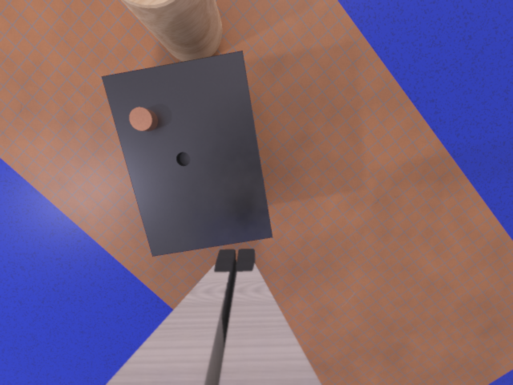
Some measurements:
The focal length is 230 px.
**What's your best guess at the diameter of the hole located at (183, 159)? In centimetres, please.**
around 0.8 centimetres

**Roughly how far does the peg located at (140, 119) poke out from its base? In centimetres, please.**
around 0.7 centimetres

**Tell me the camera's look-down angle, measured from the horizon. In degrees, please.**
around 78 degrees

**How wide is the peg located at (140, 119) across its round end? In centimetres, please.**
around 1.2 centimetres

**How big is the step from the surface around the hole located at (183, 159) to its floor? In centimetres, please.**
around 0.6 centimetres

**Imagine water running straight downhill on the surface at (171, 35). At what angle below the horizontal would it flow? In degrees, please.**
around 90 degrees

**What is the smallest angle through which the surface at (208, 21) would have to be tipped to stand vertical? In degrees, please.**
around 0 degrees

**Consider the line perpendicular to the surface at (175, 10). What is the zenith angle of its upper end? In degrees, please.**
around 90 degrees

